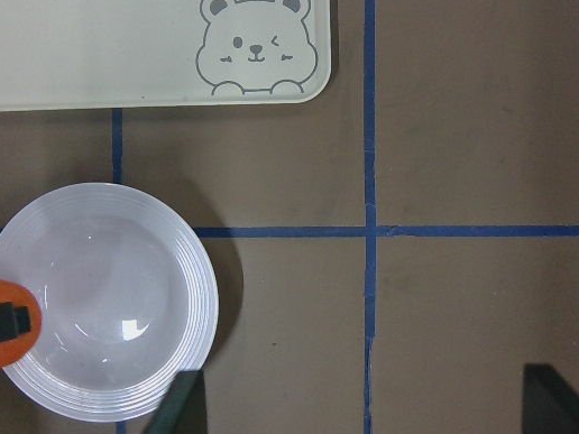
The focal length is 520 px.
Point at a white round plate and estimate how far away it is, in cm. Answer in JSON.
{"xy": [116, 269], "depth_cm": 50.3}
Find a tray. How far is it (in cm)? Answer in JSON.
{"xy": [89, 14], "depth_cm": 50.0}
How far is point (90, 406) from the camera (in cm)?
48.3
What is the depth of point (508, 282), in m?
0.50
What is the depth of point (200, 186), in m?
0.50
